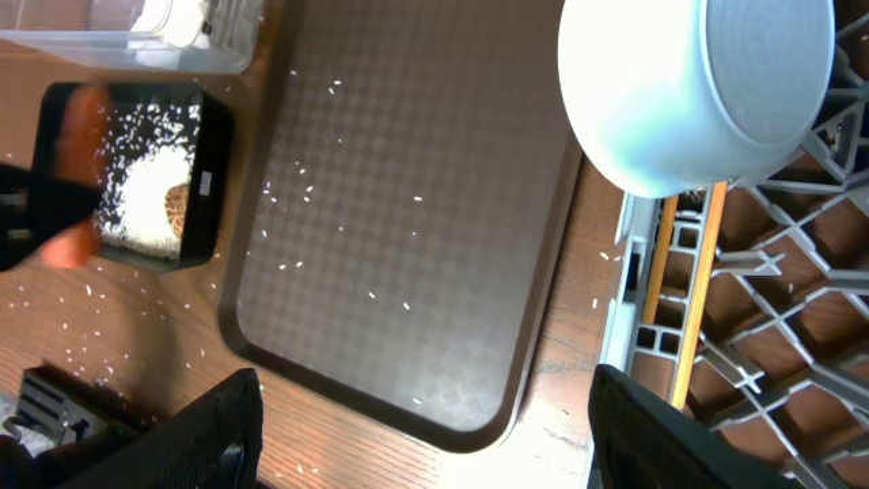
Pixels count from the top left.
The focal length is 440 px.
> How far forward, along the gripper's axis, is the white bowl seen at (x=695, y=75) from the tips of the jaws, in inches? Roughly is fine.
4 inches
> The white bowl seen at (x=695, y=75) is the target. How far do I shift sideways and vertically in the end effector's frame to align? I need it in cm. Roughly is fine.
9 centimeters to the right; 6 centimeters up
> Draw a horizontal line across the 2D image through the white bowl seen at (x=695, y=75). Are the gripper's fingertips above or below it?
below
